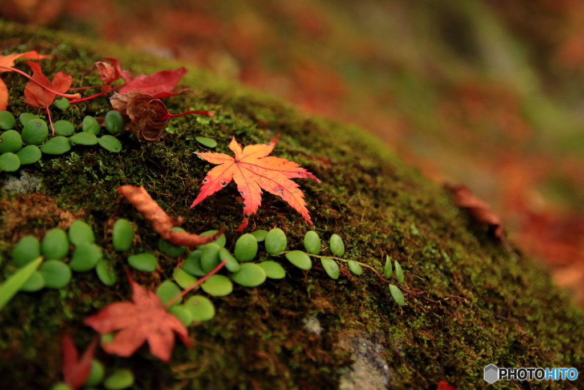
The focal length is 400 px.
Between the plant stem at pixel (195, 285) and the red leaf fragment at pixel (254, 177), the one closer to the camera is the plant stem.
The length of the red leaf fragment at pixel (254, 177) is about five centimetres.
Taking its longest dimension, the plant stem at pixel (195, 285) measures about two centimetres.
